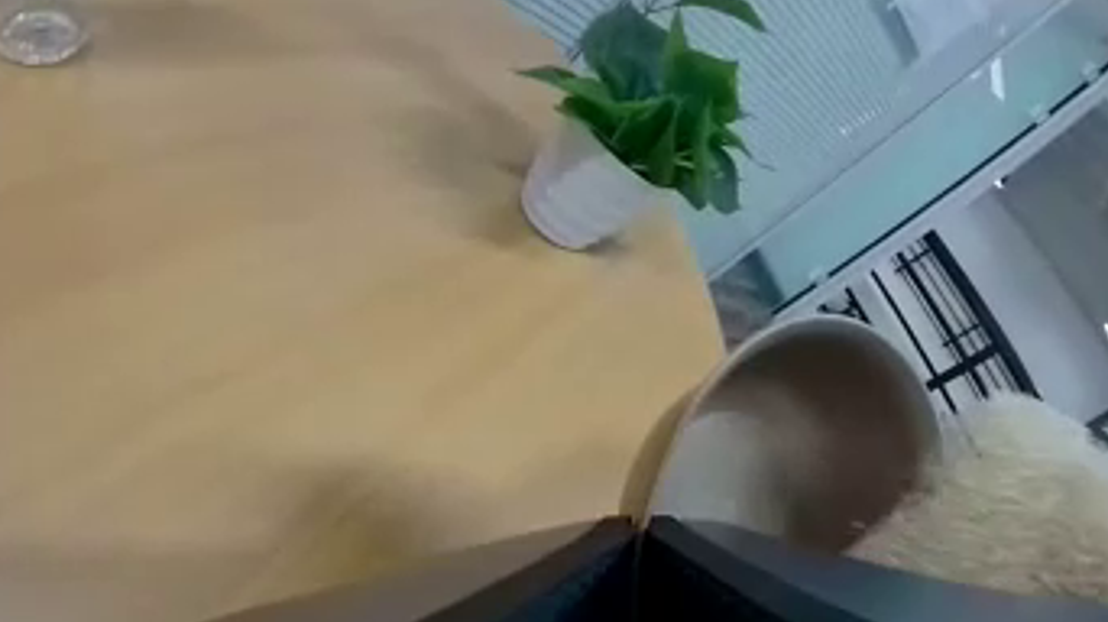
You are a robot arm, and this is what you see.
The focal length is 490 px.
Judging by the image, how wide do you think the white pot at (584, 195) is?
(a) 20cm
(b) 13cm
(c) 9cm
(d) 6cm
(c)
